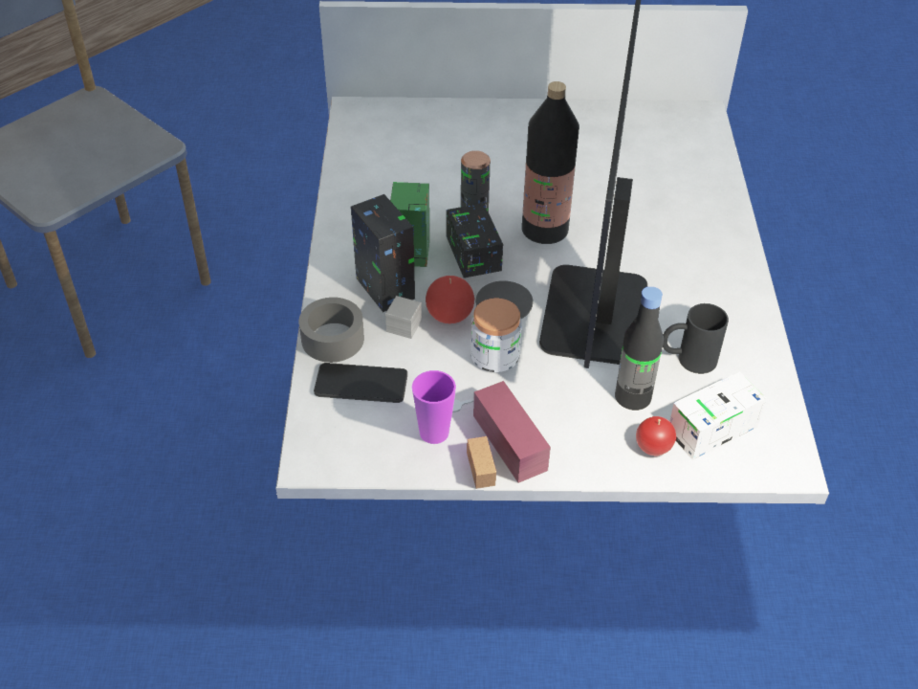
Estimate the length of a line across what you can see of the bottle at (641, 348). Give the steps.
Physical size ~ 5.9 cm
Edges: (622, 345), (661, 351)
Size in the image = sqrt((661 - 622)**2 + (351 - 345)**2) = 39 px
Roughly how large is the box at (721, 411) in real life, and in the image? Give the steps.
Physical size ~ 14.4 cm
Edges: (676, 434), (760, 392)
Size in the image = sqrt((760 - 676)**2 + (434 - 392)**2) = 94 px
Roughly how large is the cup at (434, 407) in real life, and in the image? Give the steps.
Physical size ~ 11.5 cm
Edges: (434, 370), (434, 443)
Size in the image = 443 - 370 = 73 px
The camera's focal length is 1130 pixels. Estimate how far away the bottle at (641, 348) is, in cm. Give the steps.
Depth = focal length * physical size / size in the image = 1130 * 5.9 / 39 = 170.9 cm
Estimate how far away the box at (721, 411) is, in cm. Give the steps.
Depth = focal length * physical size / size in the image = 1130 * 14.4 / 94 = 173.1 cm
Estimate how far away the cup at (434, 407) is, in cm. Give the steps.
Depth = focal length * physical size / size in the image = 1130 * 11.5 / 73 = 178.0 cm
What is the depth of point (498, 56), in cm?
232.4
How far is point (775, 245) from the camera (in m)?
3.291
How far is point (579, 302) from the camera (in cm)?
196.0
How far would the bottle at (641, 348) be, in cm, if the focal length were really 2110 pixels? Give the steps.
Depth = focal length * physical size / size in the image = 2110 * 5.9 / 39 = 319.2 cm
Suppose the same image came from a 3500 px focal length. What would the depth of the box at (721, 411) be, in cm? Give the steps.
Depth = focal length * physical size / size in the image = 3500 * 14.4 / 94 = 536.2 cm
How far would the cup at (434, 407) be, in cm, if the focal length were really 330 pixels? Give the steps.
Depth = focal length * physical size / size in the image = 330 * 11.5 / 73 = 52.0 cm
